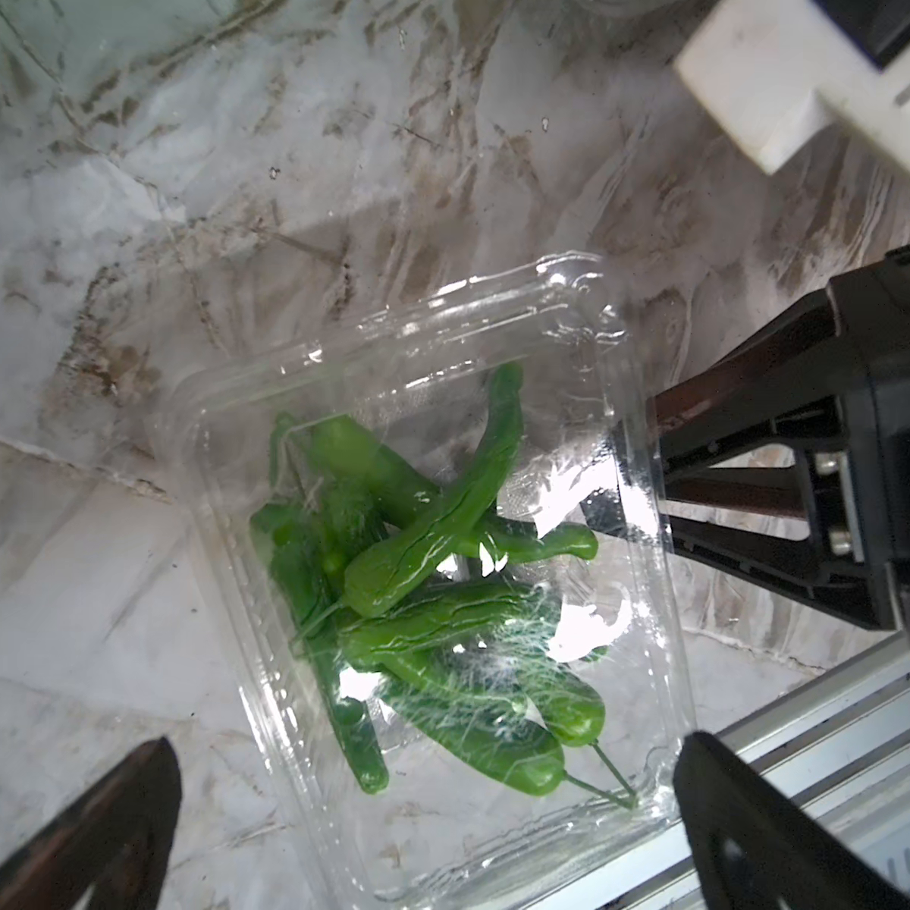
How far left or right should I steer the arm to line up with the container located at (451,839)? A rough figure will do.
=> 0.01 m right
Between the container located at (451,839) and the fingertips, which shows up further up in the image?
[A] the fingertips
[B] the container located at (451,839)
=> [A] the fingertips
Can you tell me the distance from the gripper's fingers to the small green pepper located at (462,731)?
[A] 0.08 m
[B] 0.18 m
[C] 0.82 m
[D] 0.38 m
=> [A] 0.08 m
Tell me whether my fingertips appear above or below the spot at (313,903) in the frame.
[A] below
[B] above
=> [B] above
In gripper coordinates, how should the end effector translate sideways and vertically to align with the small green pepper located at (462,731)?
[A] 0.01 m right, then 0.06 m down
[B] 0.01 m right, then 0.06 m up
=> [A] 0.01 m right, then 0.06 m down
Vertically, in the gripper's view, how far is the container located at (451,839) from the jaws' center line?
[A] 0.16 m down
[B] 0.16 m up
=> [A] 0.16 m down
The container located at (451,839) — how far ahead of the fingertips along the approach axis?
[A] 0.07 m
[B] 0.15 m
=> [A] 0.07 m
